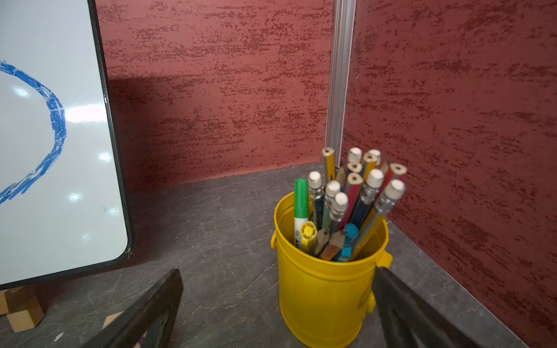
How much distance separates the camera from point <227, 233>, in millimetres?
The depth is 320 millimetres.

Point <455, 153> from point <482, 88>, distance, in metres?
Just about 0.076 metres.

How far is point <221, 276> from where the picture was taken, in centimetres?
25.6 centimetres or so.

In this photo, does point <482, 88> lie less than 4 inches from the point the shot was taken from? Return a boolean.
false

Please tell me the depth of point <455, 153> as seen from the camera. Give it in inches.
Roughly 10.3 inches.

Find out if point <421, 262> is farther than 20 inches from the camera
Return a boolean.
false

